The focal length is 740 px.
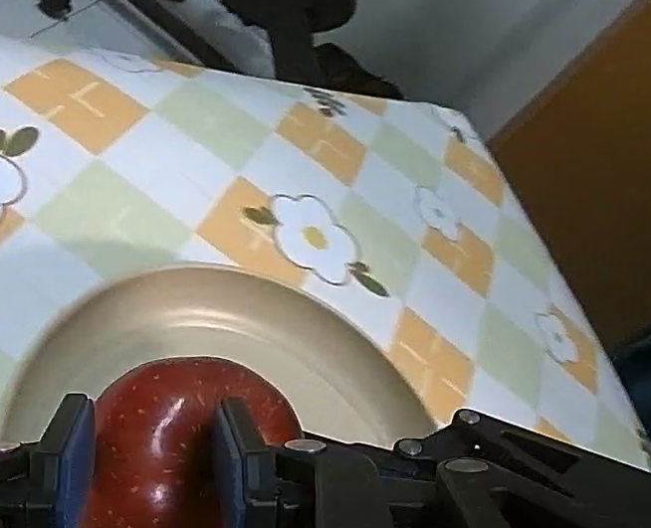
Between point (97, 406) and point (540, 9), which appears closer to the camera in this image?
point (97, 406)

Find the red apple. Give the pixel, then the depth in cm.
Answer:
(183, 487), 14.5 cm

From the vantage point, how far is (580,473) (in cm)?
21.0

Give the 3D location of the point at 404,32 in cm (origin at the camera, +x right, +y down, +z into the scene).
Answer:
(16.2, -43.1, 136.1)

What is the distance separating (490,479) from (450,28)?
1.34 meters

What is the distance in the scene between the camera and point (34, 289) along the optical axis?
0.26 m

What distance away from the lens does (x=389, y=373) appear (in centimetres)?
31.3

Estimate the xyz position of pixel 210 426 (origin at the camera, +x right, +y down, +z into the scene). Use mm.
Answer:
(-24, 34, 154)

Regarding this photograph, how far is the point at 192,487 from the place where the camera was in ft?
0.48

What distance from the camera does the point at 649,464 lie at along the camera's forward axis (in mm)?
478

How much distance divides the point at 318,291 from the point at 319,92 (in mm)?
186

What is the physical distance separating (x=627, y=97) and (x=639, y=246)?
0.18 metres

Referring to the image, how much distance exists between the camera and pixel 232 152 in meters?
0.38

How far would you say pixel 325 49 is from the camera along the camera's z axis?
4.494 ft

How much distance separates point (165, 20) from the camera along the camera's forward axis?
4.075 feet

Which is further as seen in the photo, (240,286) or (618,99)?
(618,99)

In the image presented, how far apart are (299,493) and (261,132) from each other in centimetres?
31.2

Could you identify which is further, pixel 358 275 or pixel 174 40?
pixel 174 40
